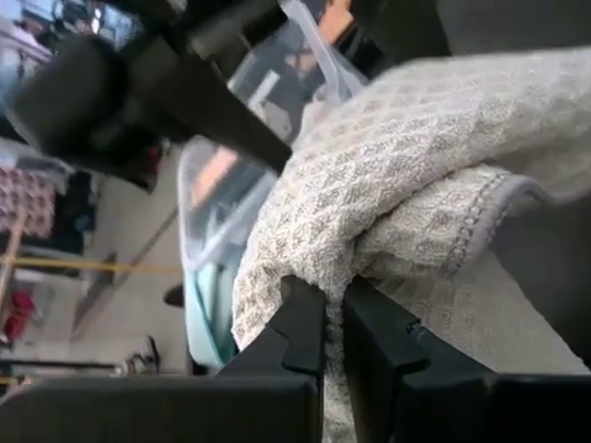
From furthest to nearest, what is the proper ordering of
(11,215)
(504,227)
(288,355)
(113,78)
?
(11,215), (504,227), (113,78), (288,355)

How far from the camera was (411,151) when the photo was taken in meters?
0.096

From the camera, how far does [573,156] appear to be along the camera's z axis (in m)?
0.111

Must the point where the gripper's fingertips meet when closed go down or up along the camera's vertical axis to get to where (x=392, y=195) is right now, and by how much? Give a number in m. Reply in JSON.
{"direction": "up", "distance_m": 0.026}

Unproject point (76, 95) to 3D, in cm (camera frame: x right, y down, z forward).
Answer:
(-7.0, -4.1, 12.9)

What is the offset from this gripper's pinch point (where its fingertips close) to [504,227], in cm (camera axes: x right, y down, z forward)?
(15.1, -1.6, 19.8)

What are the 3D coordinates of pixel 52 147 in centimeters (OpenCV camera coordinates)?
(-8.1, -2.5, 13.4)

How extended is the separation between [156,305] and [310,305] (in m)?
3.000

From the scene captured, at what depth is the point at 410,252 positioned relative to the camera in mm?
94

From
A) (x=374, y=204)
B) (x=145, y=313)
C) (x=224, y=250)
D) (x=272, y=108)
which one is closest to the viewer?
(x=374, y=204)

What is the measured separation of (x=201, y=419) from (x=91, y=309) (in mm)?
4628

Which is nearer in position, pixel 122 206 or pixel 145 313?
pixel 145 313

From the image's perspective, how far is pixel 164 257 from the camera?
2.947 m

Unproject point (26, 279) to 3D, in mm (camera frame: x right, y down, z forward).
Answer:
(-2660, 579, 3936)

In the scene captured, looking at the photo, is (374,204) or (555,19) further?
(555,19)

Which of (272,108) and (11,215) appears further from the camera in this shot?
(11,215)

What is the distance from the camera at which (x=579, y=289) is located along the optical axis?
259 millimetres

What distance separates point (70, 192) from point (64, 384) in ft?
16.594

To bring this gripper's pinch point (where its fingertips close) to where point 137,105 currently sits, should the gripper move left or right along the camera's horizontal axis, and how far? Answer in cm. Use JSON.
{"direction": "left", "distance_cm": 6.5}

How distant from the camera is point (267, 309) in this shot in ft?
0.334

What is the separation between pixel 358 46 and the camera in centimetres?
43.9

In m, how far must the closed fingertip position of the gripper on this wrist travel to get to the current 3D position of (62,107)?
0.106

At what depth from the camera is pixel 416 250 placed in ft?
0.306

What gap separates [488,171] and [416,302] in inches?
1.57

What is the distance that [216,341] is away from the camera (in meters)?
0.548

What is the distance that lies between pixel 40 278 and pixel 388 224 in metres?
4.758

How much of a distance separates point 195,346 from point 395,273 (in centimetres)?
51.9
